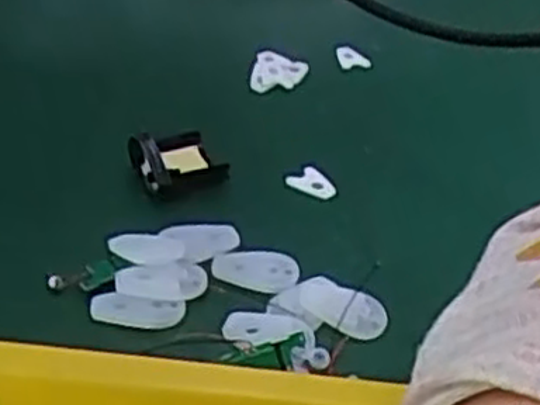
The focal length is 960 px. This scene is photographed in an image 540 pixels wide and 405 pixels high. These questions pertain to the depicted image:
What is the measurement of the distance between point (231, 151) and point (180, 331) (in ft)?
0.409

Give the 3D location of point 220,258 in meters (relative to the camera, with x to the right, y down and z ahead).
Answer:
(-0.021, 0.024, 0.409)

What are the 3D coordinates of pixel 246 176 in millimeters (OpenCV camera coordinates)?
(-11, -12, 456)

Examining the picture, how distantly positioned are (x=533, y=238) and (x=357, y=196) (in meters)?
0.211

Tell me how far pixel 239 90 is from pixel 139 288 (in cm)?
18.5

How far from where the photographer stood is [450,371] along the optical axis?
0.858 ft

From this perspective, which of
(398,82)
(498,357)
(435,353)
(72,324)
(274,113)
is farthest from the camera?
(398,82)

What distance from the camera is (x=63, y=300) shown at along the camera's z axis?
0.385 m

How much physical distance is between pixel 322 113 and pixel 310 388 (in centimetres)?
24.8

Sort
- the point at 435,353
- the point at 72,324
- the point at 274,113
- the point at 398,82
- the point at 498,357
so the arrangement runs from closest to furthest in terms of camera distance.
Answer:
the point at 498,357 → the point at 435,353 → the point at 72,324 → the point at 274,113 → the point at 398,82

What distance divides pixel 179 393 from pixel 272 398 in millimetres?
30

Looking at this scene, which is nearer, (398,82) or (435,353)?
(435,353)

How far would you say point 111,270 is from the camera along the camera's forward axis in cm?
39.7

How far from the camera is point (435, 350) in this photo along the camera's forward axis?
0.297 metres

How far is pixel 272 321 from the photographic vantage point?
1.246 ft

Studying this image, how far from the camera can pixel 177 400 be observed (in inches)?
12.36

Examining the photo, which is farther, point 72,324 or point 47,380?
point 72,324

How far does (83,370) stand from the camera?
1.035 ft

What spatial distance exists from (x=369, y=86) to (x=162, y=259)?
0.227 metres

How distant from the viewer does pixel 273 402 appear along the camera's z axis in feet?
1.030

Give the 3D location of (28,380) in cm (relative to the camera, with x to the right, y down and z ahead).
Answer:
(-7.7, 5.7, 31.2)

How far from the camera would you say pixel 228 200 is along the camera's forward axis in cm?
43.9

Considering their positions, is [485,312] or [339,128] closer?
[485,312]
